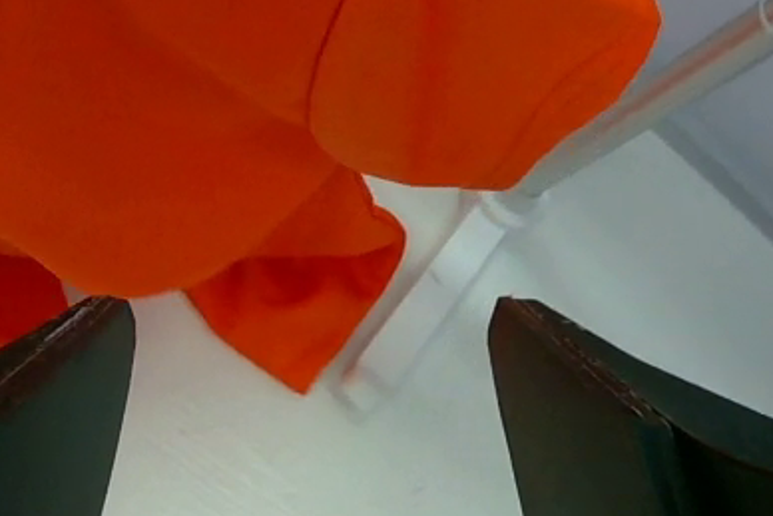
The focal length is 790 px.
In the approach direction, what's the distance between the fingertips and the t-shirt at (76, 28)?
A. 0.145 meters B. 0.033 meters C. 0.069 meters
C. 0.069 meters
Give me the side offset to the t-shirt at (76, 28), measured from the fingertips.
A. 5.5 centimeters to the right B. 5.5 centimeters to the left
B. 5.5 centimeters to the left
